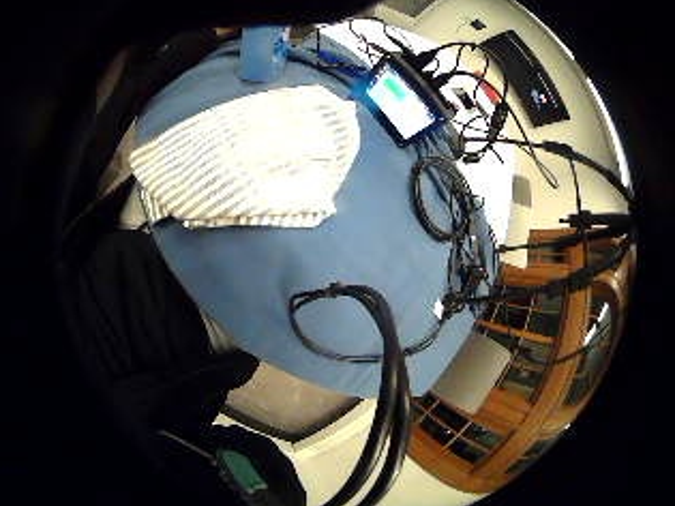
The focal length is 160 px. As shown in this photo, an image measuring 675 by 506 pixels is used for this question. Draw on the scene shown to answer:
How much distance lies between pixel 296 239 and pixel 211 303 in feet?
0.41

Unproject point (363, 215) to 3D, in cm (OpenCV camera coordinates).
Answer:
(3.4, -4.9, 20.7)

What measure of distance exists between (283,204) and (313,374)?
22.6 centimetres

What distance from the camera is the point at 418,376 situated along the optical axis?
281mm

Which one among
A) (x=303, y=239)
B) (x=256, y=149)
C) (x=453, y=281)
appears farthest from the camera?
(x=453, y=281)

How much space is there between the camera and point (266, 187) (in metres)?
0.14

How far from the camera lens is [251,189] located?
137mm

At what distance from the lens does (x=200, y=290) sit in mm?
147

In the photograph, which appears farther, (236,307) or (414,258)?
(414,258)

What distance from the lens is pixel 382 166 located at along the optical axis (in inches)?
8.48

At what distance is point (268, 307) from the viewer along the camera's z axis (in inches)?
6.89

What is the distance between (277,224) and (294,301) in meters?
0.08

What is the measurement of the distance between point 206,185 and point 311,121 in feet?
0.42

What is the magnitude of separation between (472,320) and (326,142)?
0.53 meters

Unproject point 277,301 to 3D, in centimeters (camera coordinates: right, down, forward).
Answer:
(-6.9, 5.6, 17.8)

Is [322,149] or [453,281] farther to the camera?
[453,281]

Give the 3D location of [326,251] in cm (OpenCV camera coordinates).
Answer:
(-1.3, -0.1, 19.2)

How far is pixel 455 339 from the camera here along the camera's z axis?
12.52 inches

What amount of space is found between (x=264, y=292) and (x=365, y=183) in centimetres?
18.8

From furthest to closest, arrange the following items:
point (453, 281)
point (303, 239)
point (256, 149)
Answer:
1. point (453, 281)
2. point (303, 239)
3. point (256, 149)

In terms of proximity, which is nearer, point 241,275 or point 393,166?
point 241,275

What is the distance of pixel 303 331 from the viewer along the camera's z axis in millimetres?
190

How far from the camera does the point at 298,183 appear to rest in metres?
0.16
